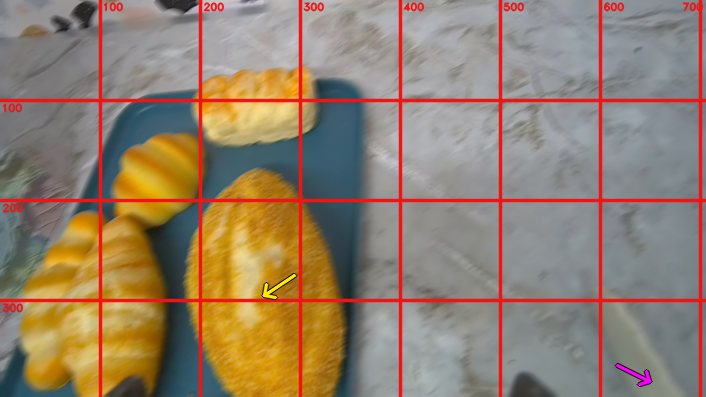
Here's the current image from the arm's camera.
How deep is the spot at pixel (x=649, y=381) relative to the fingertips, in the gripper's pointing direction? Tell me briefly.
6.9 cm forward.
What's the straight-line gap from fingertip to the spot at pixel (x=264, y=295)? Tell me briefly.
Something like 13.5 cm.
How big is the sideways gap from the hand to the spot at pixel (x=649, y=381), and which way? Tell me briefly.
16.7 cm right, roughly.
